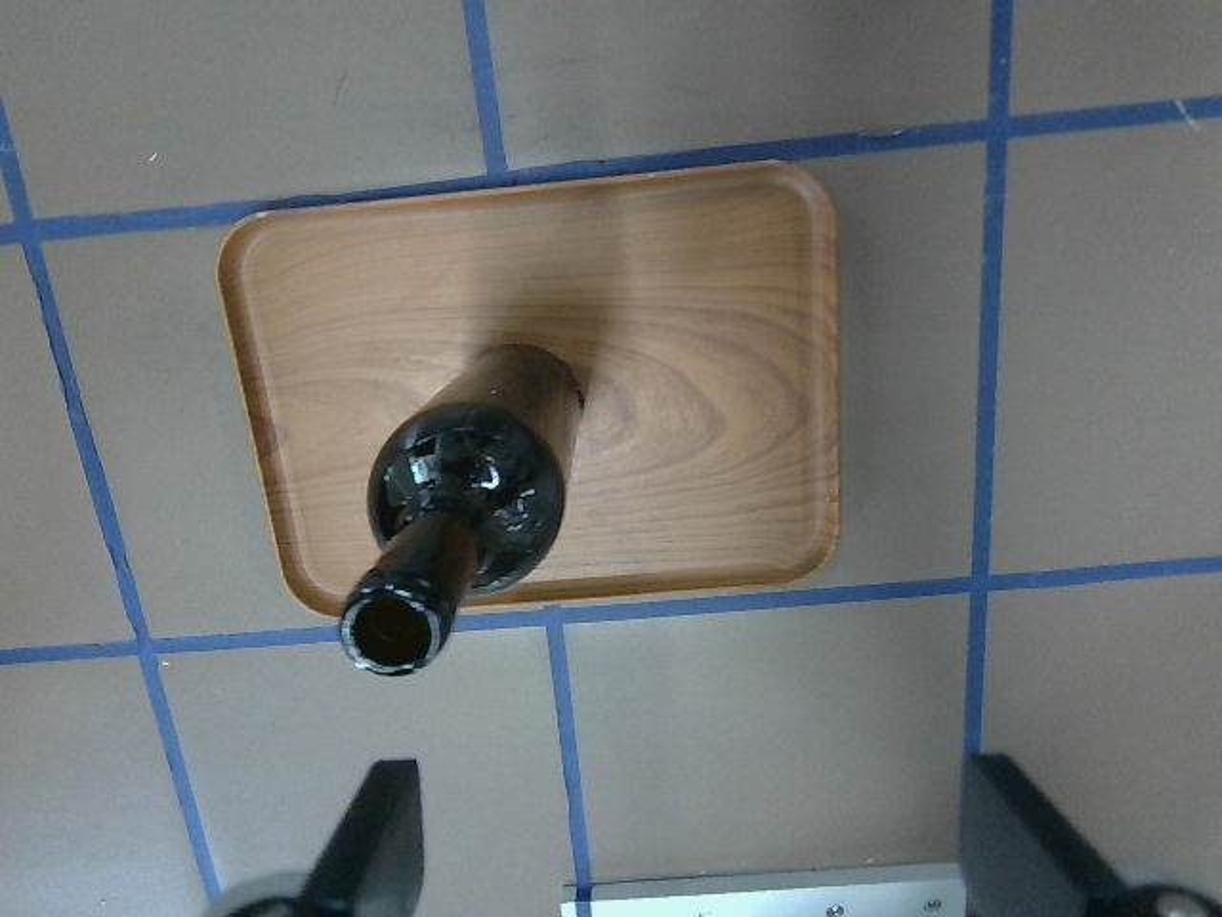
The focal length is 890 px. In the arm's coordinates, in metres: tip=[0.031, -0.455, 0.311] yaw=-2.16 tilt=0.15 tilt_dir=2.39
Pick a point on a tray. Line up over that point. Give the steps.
Tray: at (680, 287)
Going straight down, the gripper lands at: (657, 413)
Gap right in the picture ≈ 0.012 m
Gap up in the picture ≈ 0.066 m
Picture right, in the arm's axes = (cos(yaw), sin(yaw)) = (cos(-2.16), sin(-2.16)) = (-0.556, -0.831)
Picture up, in the arm's axes = (-sin(yaw), cos(yaw)) = (0.831, -0.556)
Move = gap right × picture right + gap up × picture up = 0.012 × (-0.556, -0.831) + 0.066 × (0.831, -0.556) = (0.048, -0.047) m
New position = tip + move = (0.031, -0.455) + (0.048, -0.047) = (0.079, -0.502) m
Length of the move = √(0.048² + (-0.047)²) = 0.067 m
Lined up before the move (within 0.02 m)? 0.067 ≥ 0.02, so no
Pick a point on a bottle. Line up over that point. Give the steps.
Bottle: at (468, 478)
Going straight down, the gripper lands at: (657, 413)
Gap right in the picture ≈ -0.066 m
Gap up in the picture ≈ 0.015 m (measured parallel to the ground, though from here the point appears below the landing spot)
Picture right, in the arm's axes = (cos(yaw), sin(yaw)) = (cos(-2.16), sin(-2.16)) = (-0.556, -0.831)
Picture up, in the arm's axes = (-sin(yaw), cos(yaw)) = (0.831, -0.556)
Move = gap right × picture right + gap up × picture up = -0.066 × (-0.556, -0.831) + 0.015 × (0.831, -0.556) = (0.049, 0.047) m
New position = tip + move = (0.031, -0.455) + (0.049, 0.047) = (0.080, -0.408) m
Length of the move = √(0.049² + 0.047²) = 0.068 m
Lined up before the move (within 0.02 m)? 0.068 ≥ 0.02, so no
